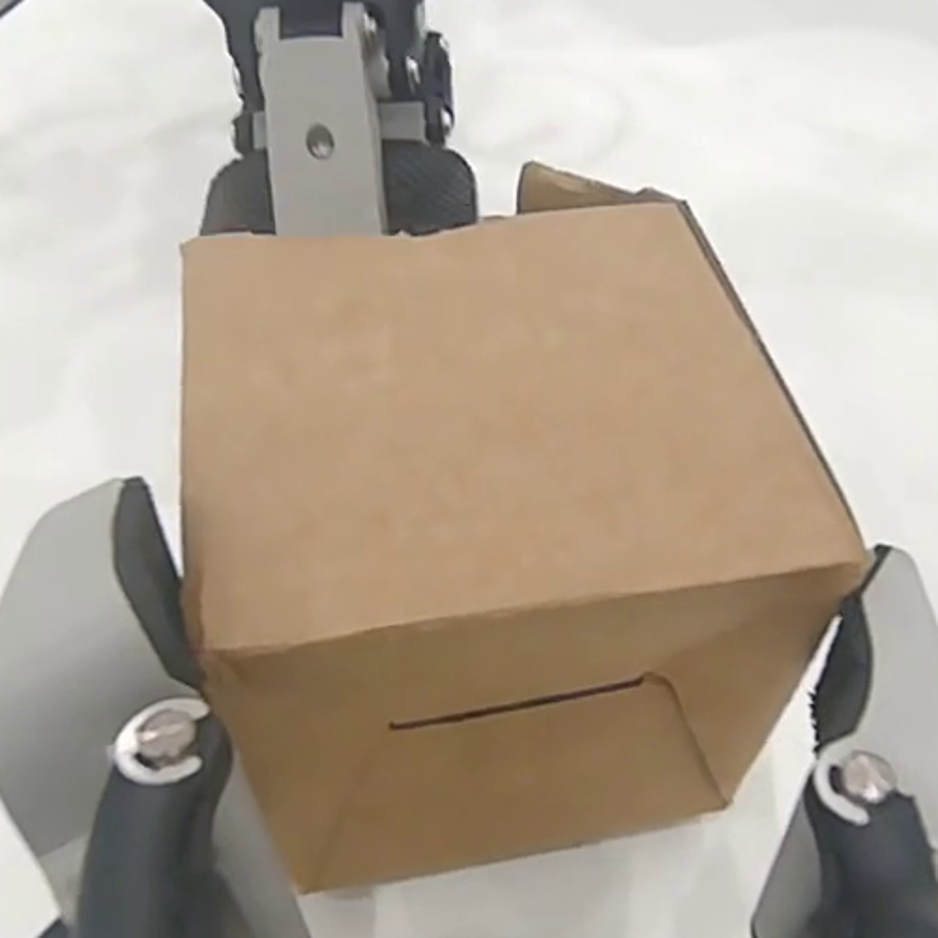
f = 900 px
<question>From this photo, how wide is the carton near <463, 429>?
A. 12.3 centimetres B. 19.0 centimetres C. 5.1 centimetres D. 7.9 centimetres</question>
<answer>D. 7.9 centimetres</answer>
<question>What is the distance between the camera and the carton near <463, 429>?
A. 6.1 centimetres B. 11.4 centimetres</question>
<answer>B. 11.4 centimetres</answer>
